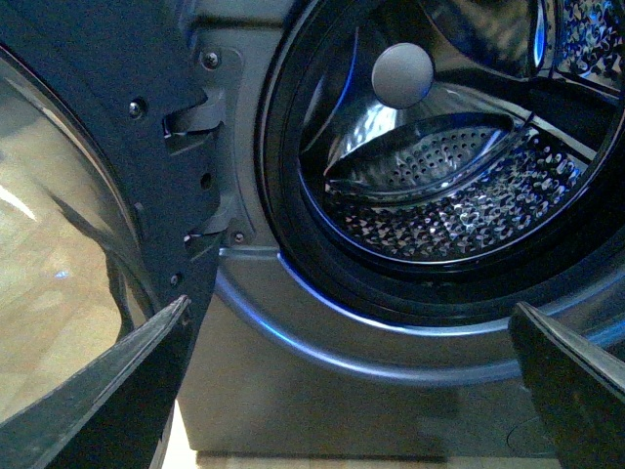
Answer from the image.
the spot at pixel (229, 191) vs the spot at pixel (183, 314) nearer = the spot at pixel (183, 314)
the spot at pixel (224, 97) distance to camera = 29 centimeters
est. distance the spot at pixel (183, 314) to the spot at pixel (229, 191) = 25 centimeters
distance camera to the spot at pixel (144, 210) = 23 centimeters
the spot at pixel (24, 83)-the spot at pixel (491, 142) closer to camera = the spot at pixel (24, 83)
